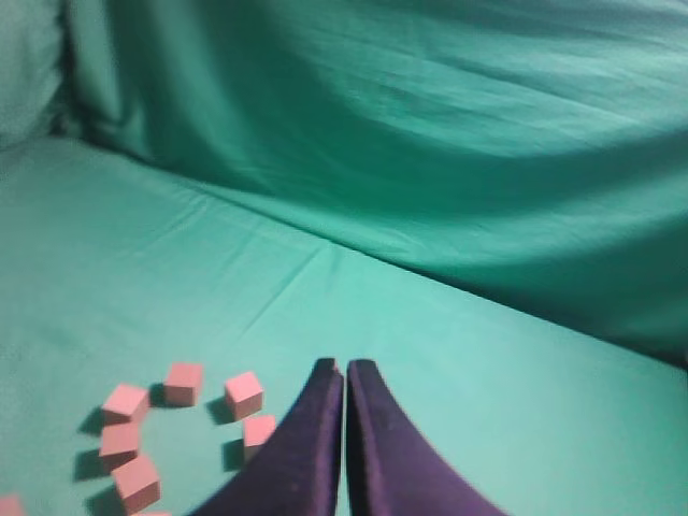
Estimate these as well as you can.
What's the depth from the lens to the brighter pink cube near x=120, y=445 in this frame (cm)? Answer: 47.4 centimeters or so.
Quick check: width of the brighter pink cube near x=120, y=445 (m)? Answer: It's about 0.032 meters across.
